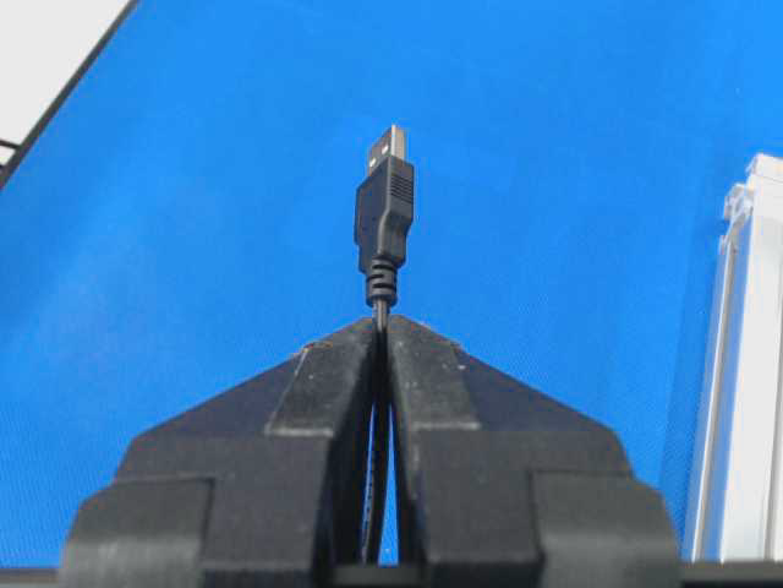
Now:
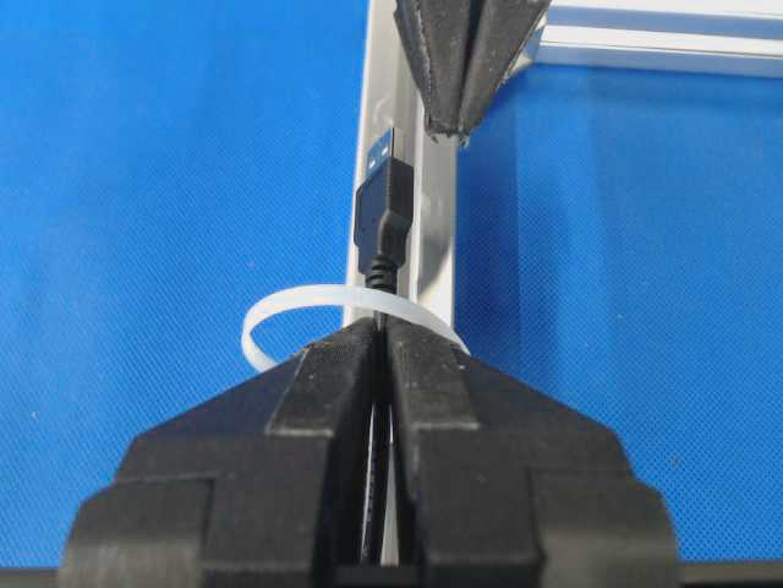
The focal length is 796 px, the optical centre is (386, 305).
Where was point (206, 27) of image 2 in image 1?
[564, 194]
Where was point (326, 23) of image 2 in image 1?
[677, 215]
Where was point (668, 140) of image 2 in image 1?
out of view
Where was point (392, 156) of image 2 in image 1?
moved
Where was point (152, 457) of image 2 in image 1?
on the gripper
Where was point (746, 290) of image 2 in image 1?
out of view
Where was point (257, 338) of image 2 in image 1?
hidden
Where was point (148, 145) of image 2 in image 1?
[505, 303]
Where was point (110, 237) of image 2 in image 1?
hidden
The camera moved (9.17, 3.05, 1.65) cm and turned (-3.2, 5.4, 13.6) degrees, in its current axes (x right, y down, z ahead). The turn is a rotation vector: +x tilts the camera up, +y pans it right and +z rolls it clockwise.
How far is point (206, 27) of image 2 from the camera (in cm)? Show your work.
In image 1: (564, 194)
Lens distortion: small
Without the rotation = (564, 194) rotated by (3.2, -5.4, -13.6) degrees = (453, 121)
Shift in x = 453 - 206 = 247 px
Pixels from centre = 453 - 386 = 67 px
Depth = (focal length * move right - pixels from centre * move ahead) / shift = (796 * 9.17 - 67 * 1.65) / 247 = (7299.32 - 110.55) / 247 = 7188.77 / 247 = 29.1 cm
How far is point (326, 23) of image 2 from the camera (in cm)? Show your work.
In image 1: (677, 215)
Lens distortion: small
Without the rotation = (677, 215) rotated by (3.2, -5.4, -13.6) degrees = (564, 117)
Shift in x = 564 - 326 = 238 px
Pixels from centre = 564 - 386 = 178 px
Depth = (focal length * move right - pixels from centre * move ahead) / shift = (796 * 9.17 - 178 * 1.65) / 238 = (7299.32 - 293.7) / 238 = 7005.62 / 238 = 29.4 cm
